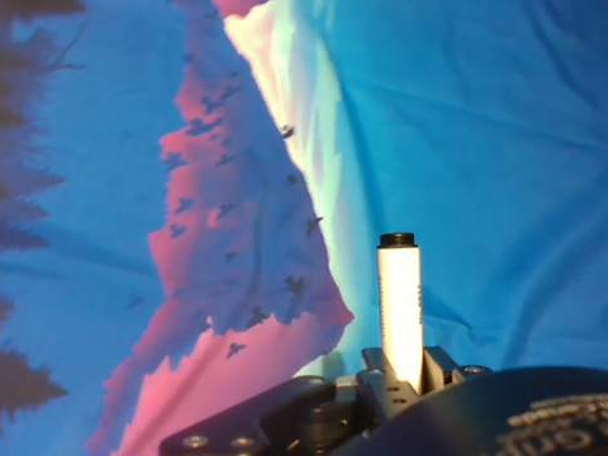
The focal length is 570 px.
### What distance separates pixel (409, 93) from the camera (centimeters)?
51.4 centimeters

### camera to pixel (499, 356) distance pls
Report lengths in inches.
16.9 inches

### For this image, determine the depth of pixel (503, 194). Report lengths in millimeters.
504 millimeters

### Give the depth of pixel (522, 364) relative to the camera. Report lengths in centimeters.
43.6 centimeters

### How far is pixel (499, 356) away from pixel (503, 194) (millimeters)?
149 millimeters

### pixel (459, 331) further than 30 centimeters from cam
yes

